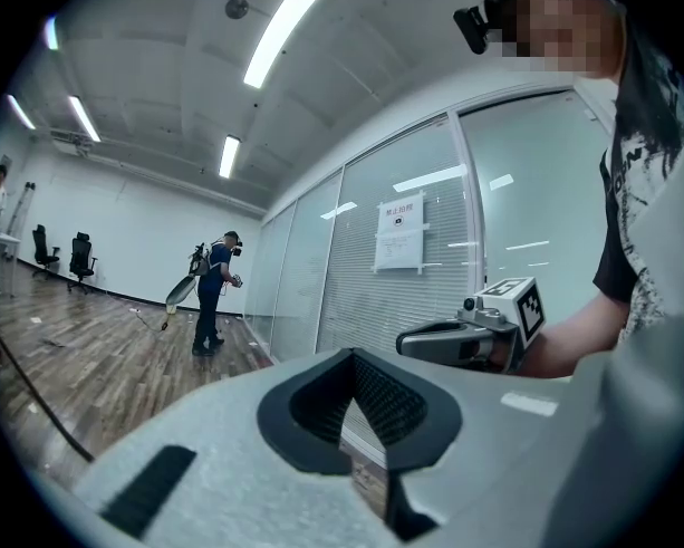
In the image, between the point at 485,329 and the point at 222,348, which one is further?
the point at 222,348

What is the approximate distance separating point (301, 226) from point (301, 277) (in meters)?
0.734

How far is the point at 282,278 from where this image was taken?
2290 mm

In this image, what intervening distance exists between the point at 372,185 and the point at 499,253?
3.429 feet

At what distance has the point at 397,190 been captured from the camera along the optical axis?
3.508 ft

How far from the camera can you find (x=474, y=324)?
14.0cm

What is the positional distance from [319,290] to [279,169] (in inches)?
136.99

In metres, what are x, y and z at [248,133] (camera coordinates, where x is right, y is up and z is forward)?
(-1.845, 2.711, 2.468)

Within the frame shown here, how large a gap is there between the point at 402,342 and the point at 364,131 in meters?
2.127

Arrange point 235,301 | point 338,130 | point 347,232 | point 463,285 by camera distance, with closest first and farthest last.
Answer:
point 463,285, point 347,232, point 338,130, point 235,301

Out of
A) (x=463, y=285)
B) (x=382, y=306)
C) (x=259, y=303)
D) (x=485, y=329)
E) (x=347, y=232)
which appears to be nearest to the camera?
(x=485, y=329)

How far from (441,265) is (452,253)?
8.0 cm

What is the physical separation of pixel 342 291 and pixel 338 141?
78.45 inches

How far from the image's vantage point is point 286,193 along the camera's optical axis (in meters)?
3.032

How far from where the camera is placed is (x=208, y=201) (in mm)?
3456

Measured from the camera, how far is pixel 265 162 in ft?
10.677

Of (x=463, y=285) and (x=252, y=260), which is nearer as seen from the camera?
(x=463, y=285)

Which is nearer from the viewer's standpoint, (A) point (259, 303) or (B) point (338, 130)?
(B) point (338, 130)

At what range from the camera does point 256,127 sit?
2.361 meters

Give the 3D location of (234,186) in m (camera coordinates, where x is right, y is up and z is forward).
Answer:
(-2.753, 2.207, 3.639)

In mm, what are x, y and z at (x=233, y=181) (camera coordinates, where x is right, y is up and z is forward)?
(-2796, 2359, 3606)

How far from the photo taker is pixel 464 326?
14.4 cm

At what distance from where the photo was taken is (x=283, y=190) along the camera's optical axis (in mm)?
3223
